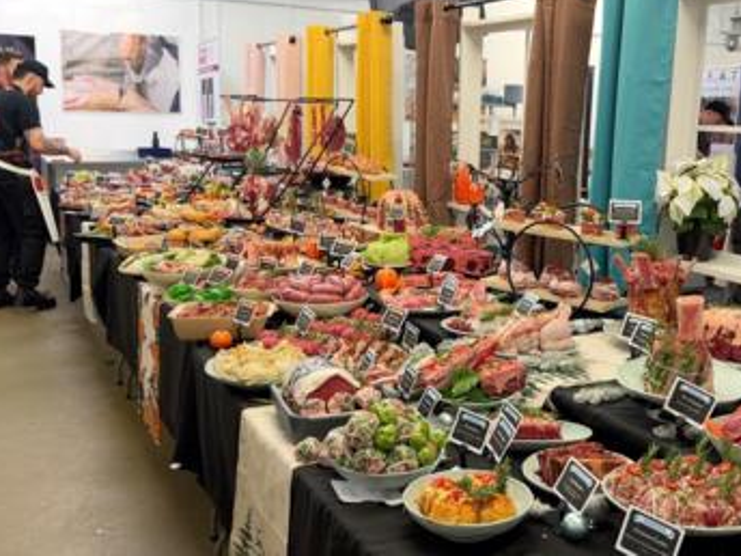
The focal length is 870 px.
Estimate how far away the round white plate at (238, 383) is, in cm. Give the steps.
Edge pixels: (204, 364), (266, 390)
Actual span: about 16.4 cm
Span in pixels = sqrt((266 - 204)^2 + (390 - 364)^2) = 67 px
Distance = focal length * actual span / span in pixels = 870 * 16.4 / 67 = 213.0 cm
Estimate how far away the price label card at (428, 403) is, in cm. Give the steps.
Edge pixels: (437, 389), (420, 414)
Actual span: about 6.2 cm
Span in pixels = sqrt((437 - 420)^2 + (414 - 389)^2) = 30 px
Distance = focal length * actual span / span in pixels = 870 * 6.2 / 30 = 179.8 cm
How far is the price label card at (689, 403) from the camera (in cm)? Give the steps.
Edge pixels: (669, 389), (712, 413)
Actual span: about 9.2 cm
Span in pixels = sqrt((712 - 669)^2 + (413 - 389)^2) = 49 px
Distance = focal length * actual span / span in pixels = 870 * 9.2 / 49 = 163.3 cm
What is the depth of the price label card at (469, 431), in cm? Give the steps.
Edge pixels: (480, 412), (466, 450)
Actual span: about 7.6 cm
Span in pixels = sqrt((480 - 466)^2 + (450 - 412)^2) = 40 px
Distance = focal length * actual span / span in pixels = 870 * 7.6 / 40 = 165.3 cm
